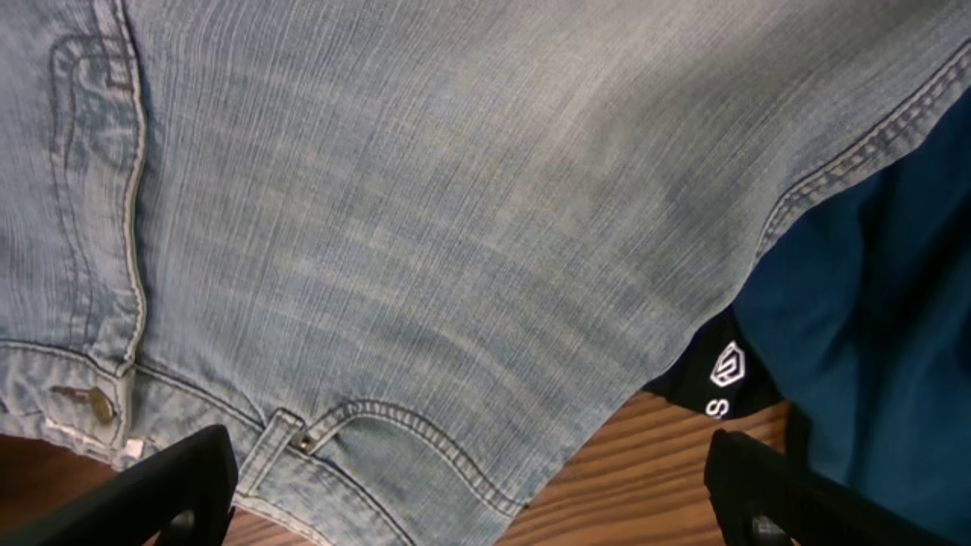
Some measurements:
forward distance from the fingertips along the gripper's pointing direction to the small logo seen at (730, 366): 9.3 centimeters
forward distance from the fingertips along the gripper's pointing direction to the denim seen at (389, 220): 12.0 centimeters
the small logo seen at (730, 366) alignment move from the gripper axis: right by 10.0 centimeters, then down by 4.6 centimeters
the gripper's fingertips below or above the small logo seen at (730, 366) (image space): below
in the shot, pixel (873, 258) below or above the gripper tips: above
